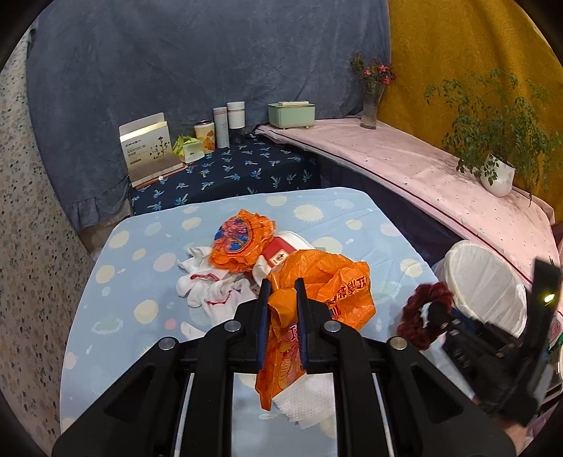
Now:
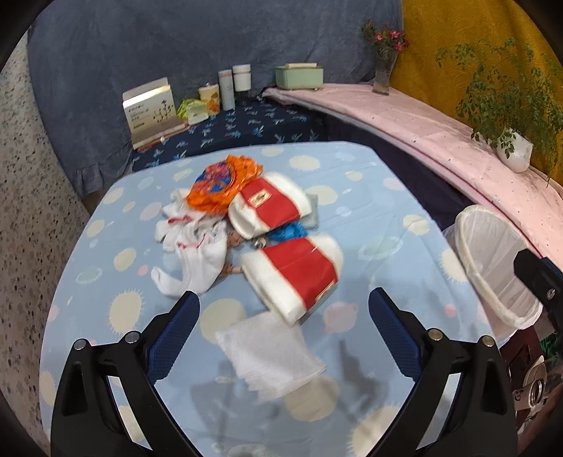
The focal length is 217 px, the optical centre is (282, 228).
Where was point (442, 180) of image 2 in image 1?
[430, 216]
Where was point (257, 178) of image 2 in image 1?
[274, 237]
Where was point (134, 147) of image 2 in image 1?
[132, 184]
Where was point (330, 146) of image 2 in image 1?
[330, 192]
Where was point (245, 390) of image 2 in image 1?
[286, 422]
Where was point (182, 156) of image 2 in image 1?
[185, 200]
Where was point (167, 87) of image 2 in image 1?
[164, 123]
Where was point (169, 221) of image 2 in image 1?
[191, 277]
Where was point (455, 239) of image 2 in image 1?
[444, 274]
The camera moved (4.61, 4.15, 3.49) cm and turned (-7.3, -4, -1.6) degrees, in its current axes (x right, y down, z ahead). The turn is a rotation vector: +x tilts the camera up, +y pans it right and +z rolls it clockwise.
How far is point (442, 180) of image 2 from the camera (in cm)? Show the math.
In image 1: (430, 216)
Lens distortion: too large to triangulate
Depth ≈ 47.3 cm
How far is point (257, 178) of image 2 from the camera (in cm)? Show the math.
In image 1: (274, 237)
Lens distortion: small
Corrected for the turn = (274, 237) rotated by (7.3, 4, 1.6) degrees = (289, 209)
Parallax in x = 289 - 257 = 32 px
Pixels from centre = 289 - 282 = 7 px
Depth = (focal length × move right - pixels from centre × move ahead) / parallax = (217 × 4.61 - 7 × 3.49) / 32 = (1000.37 - 24.43) / 32 = 975.94 / 32 = 30.5 cm
